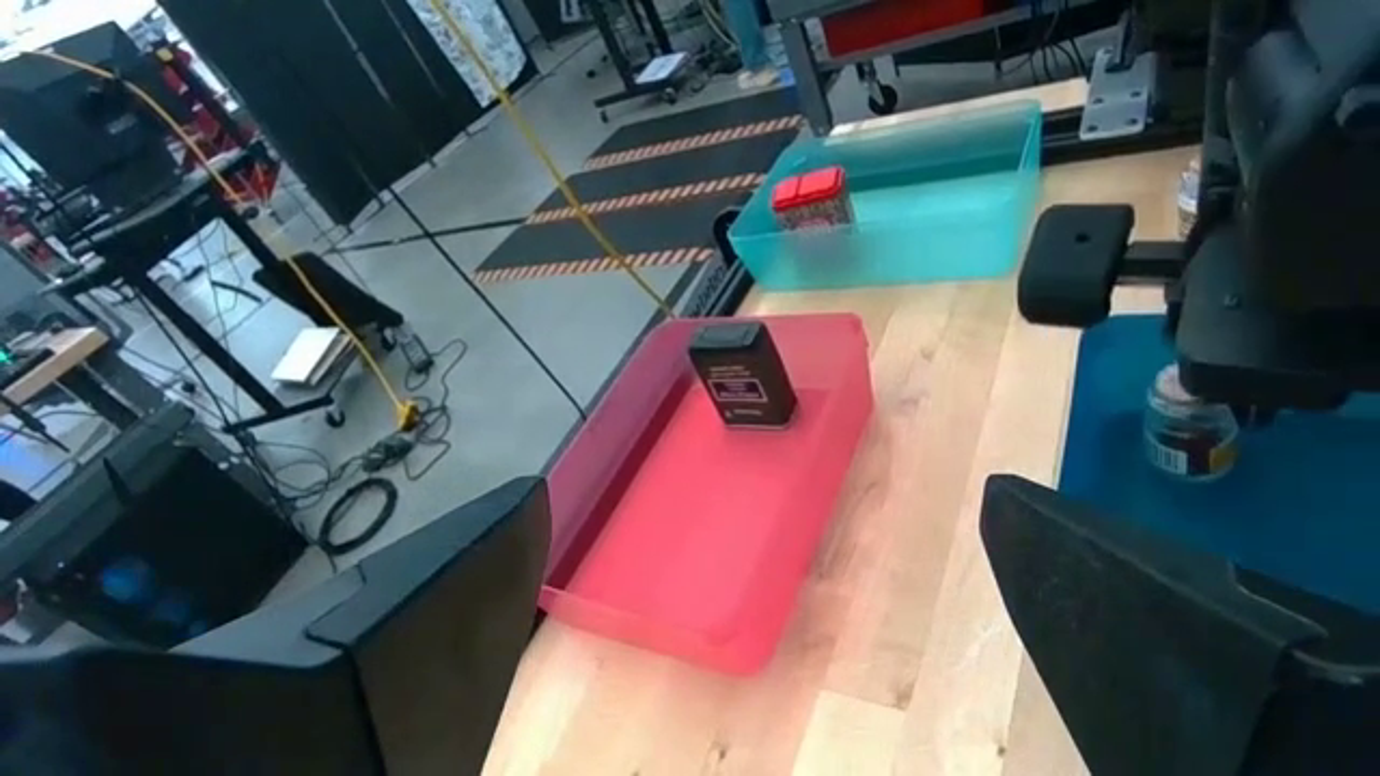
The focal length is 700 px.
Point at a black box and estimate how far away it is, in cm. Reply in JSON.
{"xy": [736, 356], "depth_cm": 49.9}
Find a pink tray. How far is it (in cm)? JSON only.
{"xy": [693, 503], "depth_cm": 51.1}
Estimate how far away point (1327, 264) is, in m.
0.180
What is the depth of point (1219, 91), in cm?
23.5
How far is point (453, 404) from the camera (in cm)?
265.1
